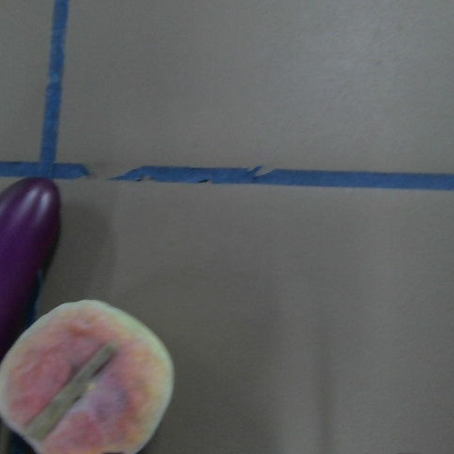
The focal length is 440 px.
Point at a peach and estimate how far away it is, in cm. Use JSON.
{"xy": [82, 383], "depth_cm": 18.9}
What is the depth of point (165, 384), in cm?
20.3
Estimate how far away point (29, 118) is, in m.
0.28
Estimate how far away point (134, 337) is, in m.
0.20
